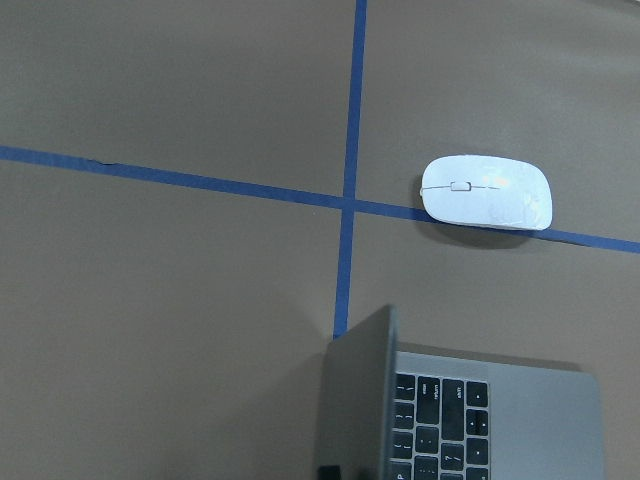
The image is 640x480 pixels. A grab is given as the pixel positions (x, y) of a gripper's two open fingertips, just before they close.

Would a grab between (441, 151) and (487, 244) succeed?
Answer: Yes

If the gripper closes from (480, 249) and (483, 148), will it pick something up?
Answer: Yes

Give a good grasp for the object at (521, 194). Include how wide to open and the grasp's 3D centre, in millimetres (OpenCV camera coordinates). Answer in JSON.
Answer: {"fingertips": [[480, 153], [484, 244]], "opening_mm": 79, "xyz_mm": [133, -36, 381]}

